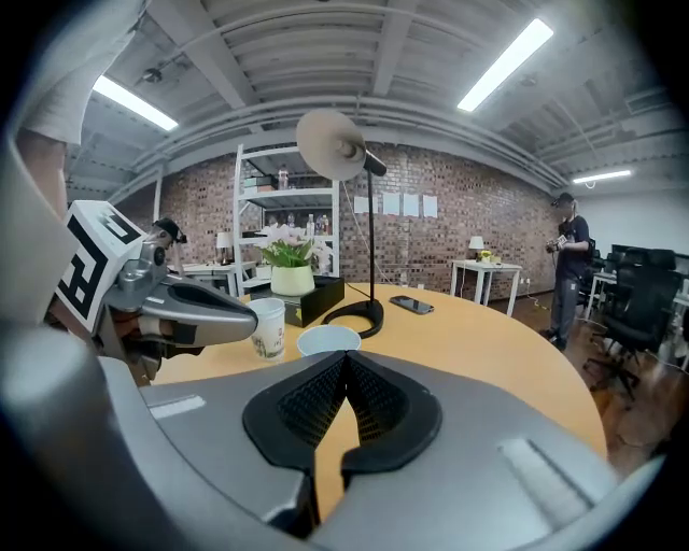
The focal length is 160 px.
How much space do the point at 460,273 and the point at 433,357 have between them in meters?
2.319

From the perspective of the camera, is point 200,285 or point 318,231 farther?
point 318,231

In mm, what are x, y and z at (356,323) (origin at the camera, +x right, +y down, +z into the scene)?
(25, 130, 401)

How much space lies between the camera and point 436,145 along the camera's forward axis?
1768mm

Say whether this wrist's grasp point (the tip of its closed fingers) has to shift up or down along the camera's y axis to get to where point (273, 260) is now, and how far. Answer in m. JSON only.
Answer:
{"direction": "up", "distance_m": 0.084}

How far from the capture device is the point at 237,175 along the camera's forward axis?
3.991 feet

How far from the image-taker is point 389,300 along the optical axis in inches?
21.87

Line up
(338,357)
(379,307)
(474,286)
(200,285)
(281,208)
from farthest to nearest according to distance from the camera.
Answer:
(474,286) → (281,208) → (379,307) → (200,285) → (338,357)

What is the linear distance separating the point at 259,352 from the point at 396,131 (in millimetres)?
2665

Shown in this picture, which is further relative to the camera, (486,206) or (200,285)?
(486,206)

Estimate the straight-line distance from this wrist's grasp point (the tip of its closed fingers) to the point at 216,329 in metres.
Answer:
0.101

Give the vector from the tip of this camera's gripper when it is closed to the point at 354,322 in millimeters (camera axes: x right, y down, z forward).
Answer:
(26, 77, 302)

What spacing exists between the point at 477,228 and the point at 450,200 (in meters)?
0.612

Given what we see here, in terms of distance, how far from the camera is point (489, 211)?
1936 mm

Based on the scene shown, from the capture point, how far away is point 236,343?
11.38 inches

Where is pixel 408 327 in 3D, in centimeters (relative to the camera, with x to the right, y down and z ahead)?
(15.1, 13.7, 37.4)

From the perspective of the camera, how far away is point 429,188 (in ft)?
6.151

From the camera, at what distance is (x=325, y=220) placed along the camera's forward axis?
147.1 cm

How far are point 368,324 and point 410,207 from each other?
195.1 cm

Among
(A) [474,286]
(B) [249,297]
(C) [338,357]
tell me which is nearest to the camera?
(C) [338,357]

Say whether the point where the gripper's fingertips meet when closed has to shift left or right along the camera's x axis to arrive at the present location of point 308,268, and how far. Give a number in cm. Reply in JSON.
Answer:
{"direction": "left", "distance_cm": 10.1}

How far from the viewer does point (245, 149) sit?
1706 millimetres

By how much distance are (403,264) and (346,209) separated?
100.4 cm

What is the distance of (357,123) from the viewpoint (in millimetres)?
1699

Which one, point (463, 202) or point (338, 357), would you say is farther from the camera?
point (463, 202)

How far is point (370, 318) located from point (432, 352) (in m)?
0.181

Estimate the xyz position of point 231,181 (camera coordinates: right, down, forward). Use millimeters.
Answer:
(-1587, -1257, 1778)
